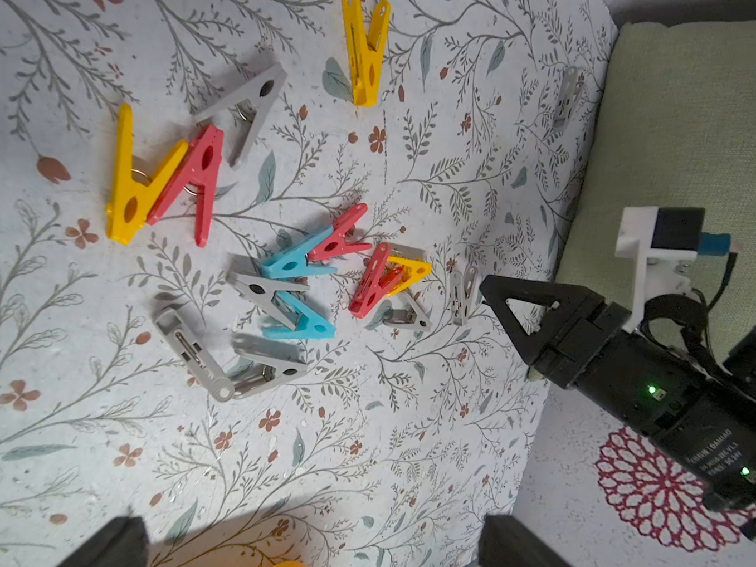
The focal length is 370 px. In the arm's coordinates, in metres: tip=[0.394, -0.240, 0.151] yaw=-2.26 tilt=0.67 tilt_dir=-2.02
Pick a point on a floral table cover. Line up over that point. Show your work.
Floral table cover: at (12, 414)
Going straight down, the gripper lands at: (159, 349)
Offset right in the picture ≈ -0.067 m
Offset up in the picture ≈ -0.013 m
Picture right, in the arm's axes = (cos(yaw), sin(yaw)) = (cos(-2.26), sin(-2.26)) = (-0.636, -0.772)
Picture up, in the arm's axes = (-sin(yaw), cos(yaw)) = (0.772, -0.636)
Move = offset right * picture right + offset up * picture up = -0.067 * (-0.636, -0.772) + (-0.013) * (0.772, -0.636) = (0.033, 0.060) m
Goal = tip + move = (0.394, -0.240) + (0.033, 0.060) = (0.427, -0.180) m
Distance to move = sqrt(0.033^2 + 0.060^2) = 0.068 m
Lined up to begin with (within 0.02 m)? 0.068 >= 0.02, so no
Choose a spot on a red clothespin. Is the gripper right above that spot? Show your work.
Red clothespin: at (198, 170)
Going straight down, the gripper lands at: (159, 349)
Offset right in the picture ≈ 0.028 m
Offset up in the picture ≈ 0.088 m
Picture right, in the arm's axes = (cos(yaw), sin(yaw)) = (cos(-2.26), sin(-2.26)) = (-0.636, -0.772)
Picture up, in the arm's axes = (-sin(yaw), cos(yaw)) = (0.772, -0.636)
Move = offset right * picture right + offset up * picture up = 0.028 * (-0.636, -0.772) + 0.088 * (0.772, -0.636) = (0.050, -0.078) m
Goal = tip + move = (0.394, -0.240) + (0.050, -0.078) = (0.444, -0.318) m
Distance to move = sqrt(0.050^2 + (-0.078)^2) = 0.093 m
Lined up (within 0.02 m)? 0.093 >= 0.02, so no
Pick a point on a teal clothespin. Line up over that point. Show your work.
Teal clothespin: at (313, 326)
Going straight down, the gripper lands at: (159, 349)
Offset right in the picture ≈ 0.097 m
Offset up in the picture ≈ -0.004 m
Picture right, in the arm's axes = (cos(yaw), sin(yaw)) = (cos(-2.26), sin(-2.26)) = (-0.636, -0.772)
Picture up, in the arm's axes = (-sin(yaw), cos(yaw)) = (0.772, -0.636)
Move = offset right * picture right + offset up * picture up = 0.097 * (-0.636, -0.772) + (-0.004) * (0.772, -0.636) = (-0.065, -0.072) m
Goal = tip + move = (0.394, -0.240) + (-0.065, -0.072) = (0.329, -0.312) m
Distance to move = sqrt((-0.065)^2 + (-0.072)^2) = 0.097 m
Lined up to begin with (within 0.02 m)? 0.097 >= 0.02, so no
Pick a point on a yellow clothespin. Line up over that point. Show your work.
Yellow clothespin: at (365, 45)
Going straight down, the gripper lands at: (159, 349)
Offset right in the picture ≈ 0.139 m
Offset up in the picture ≈ 0.157 m
Picture right, in the arm's axes = (cos(yaw), sin(yaw)) = (cos(-2.26), sin(-2.26)) = (-0.636, -0.772)
Picture up, in the arm's axes = (-sin(yaw), cos(yaw)) = (0.772, -0.636)
Move = offset right * picture right + offset up * picture up = 0.139 * (-0.636, -0.772) + 0.157 * (0.772, -0.636) = (0.033, -0.207) m
Goal = tip + move = (0.394, -0.240) + (0.033, -0.207) = (0.427, -0.447) m
Distance to move = sqrt(0.033^2 + (-0.207)^2) = 0.210 m
Lined up to begin with (within 0.02 m)? 0.210 >= 0.02, so no
